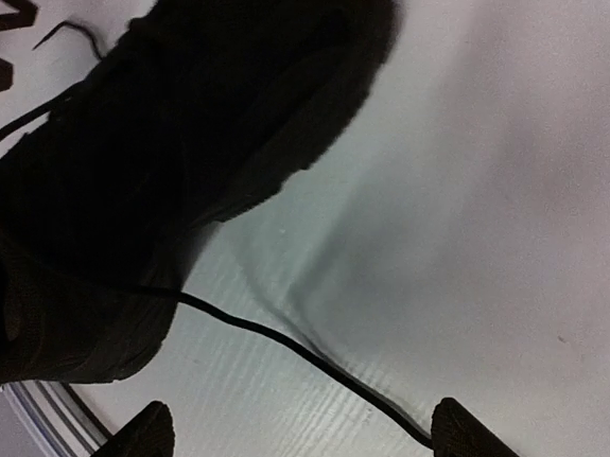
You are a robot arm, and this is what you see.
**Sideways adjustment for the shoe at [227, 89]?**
About 3.0 centimetres to the left.

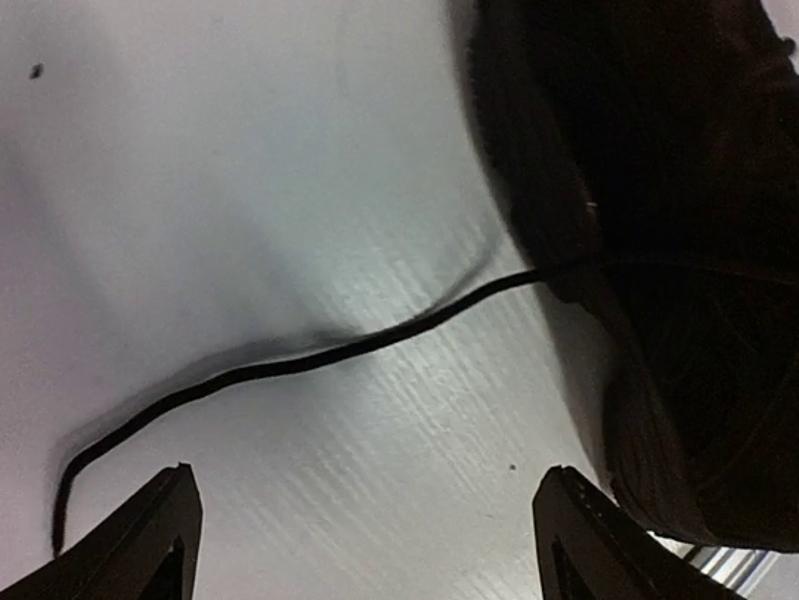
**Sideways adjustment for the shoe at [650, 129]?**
About 6.5 centimetres to the right.

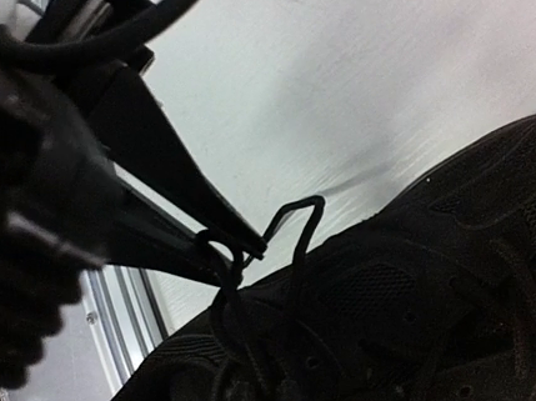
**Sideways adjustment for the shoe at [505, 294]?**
About 6.0 centimetres to the right.

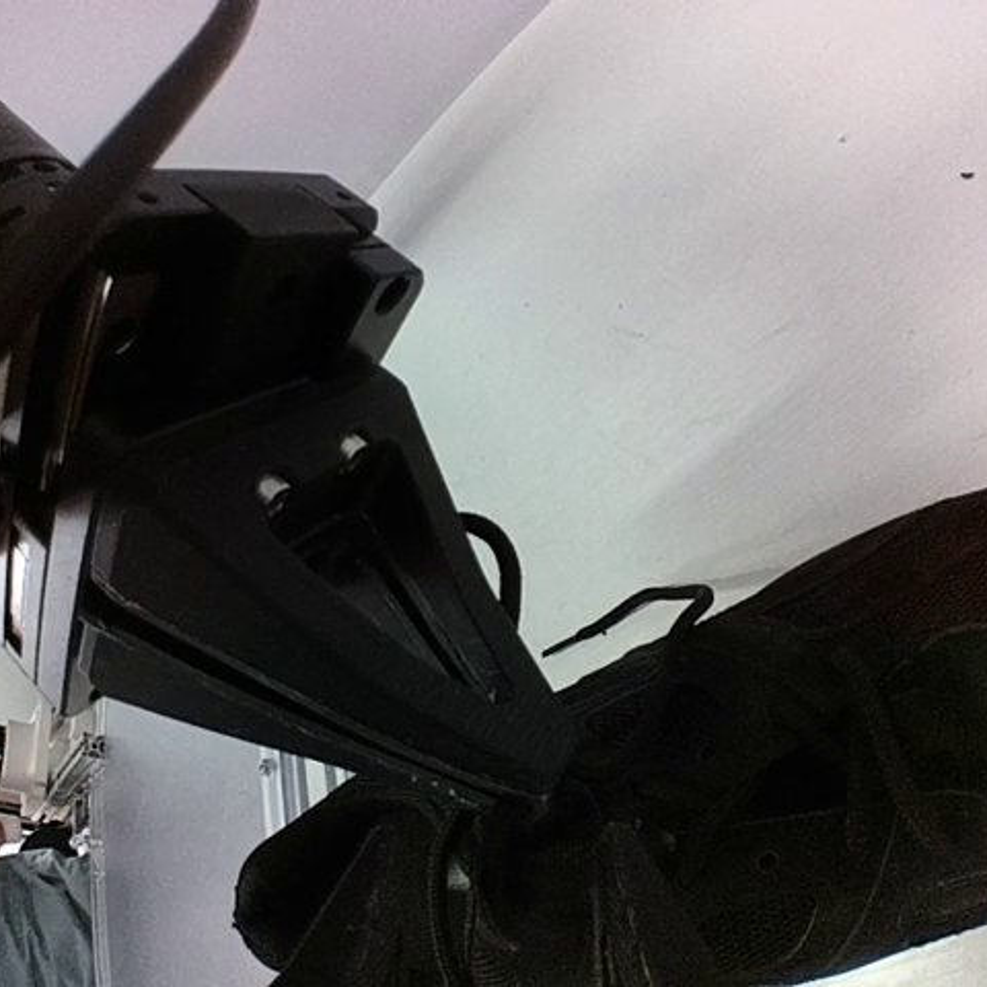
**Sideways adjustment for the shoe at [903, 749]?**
About 6.6 centimetres to the right.

